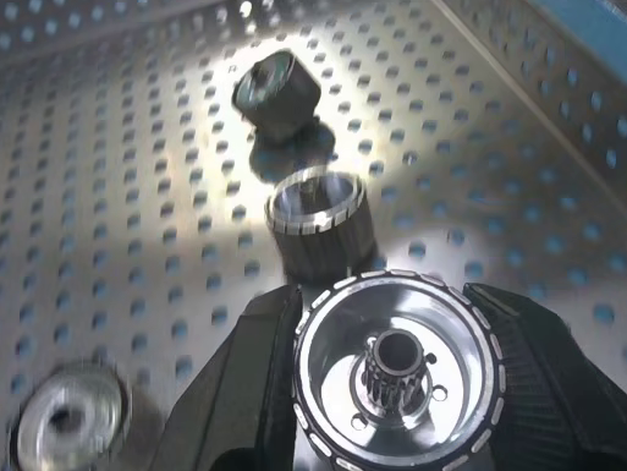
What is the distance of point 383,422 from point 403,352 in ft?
0.043

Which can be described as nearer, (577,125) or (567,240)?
(567,240)

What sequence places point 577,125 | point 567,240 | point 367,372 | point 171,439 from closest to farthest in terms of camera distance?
1. point 171,439
2. point 367,372
3. point 567,240
4. point 577,125

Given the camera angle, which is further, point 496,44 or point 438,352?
point 496,44

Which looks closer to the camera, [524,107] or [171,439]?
[171,439]

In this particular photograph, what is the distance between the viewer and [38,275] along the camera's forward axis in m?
0.201

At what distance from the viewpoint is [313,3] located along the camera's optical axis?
0.283m

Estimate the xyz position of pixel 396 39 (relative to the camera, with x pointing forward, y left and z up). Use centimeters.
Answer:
(25.0, -4.3, 10.1)

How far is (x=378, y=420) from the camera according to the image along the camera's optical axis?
0.084 m

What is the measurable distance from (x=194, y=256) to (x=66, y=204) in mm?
80

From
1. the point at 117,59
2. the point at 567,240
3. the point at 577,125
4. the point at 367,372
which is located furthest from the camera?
the point at 117,59

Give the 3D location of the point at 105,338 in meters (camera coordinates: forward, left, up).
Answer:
(0.175, 0.076, -0.038)

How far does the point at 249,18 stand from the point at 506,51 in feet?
0.495

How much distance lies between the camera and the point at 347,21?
0.877 feet

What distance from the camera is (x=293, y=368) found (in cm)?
8.8

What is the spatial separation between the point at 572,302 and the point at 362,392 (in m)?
0.090

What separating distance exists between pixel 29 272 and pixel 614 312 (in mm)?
220

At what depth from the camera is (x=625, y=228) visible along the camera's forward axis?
153mm

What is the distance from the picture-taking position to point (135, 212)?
0.213 metres

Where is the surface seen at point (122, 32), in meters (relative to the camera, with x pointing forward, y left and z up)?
(0.307, 0.119, 0.127)

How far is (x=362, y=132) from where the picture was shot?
0.700 feet

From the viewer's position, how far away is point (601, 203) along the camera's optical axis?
0.161 m

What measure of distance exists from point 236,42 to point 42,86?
120mm
